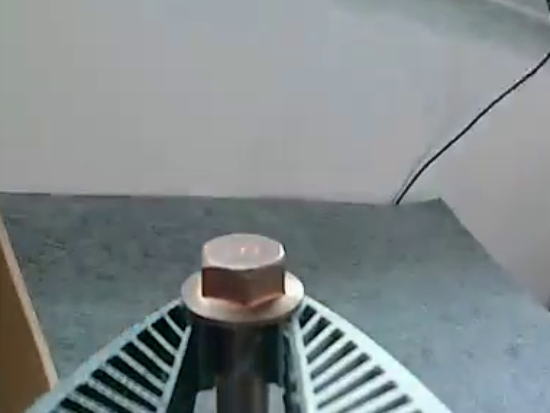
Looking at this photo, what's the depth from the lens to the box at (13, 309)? The camera is 29.1 centimetres from the box at (13, 309).
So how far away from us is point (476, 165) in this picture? Its depth is about 76.4 centimetres.
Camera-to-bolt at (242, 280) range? It's 10.6 centimetres away.
